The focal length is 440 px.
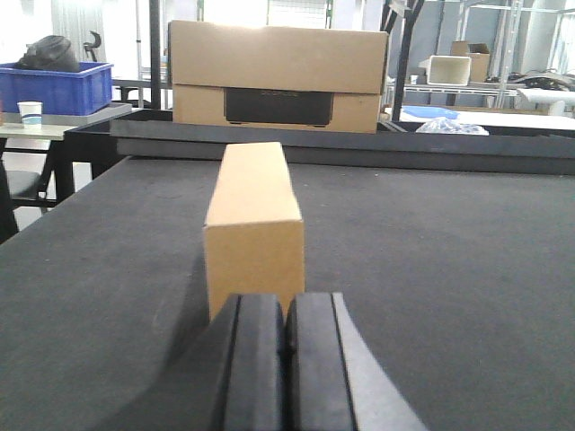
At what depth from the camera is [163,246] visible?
57.0 cm

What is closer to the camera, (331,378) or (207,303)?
(331,378)

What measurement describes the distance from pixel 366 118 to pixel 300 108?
6.17 inches

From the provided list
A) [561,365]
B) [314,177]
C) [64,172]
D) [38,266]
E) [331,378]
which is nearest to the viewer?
[331,378]

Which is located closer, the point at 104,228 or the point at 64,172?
the point at 104,228

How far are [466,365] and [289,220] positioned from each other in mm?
240

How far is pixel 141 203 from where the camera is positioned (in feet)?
2.386

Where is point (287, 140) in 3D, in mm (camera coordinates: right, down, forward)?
(19, -136, 1003)

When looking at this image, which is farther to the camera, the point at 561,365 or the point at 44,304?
the point at 44,304

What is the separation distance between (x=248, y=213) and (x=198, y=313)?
0.210 metres

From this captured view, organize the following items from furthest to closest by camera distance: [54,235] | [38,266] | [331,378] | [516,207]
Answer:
1. [516,207]
2. [54,235]
3. [38,266]
4. [331,378]

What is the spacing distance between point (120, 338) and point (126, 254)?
172 millimetres

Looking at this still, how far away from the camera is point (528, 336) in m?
0.421

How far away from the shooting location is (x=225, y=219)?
24.3 centimetres

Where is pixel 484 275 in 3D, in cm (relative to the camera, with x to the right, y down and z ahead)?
(24.6, 9.0, 53.8)

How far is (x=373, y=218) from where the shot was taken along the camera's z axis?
0.705 metres

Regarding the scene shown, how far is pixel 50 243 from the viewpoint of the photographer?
1.864ft

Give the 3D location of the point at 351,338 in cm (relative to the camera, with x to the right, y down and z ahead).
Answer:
(1.6, 3.1, 10.0)

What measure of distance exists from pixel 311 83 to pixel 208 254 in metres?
0.816

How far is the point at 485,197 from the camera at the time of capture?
839mm

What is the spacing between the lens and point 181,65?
0.967 metres

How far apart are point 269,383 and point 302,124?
0.970 metres

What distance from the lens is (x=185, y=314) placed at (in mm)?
423
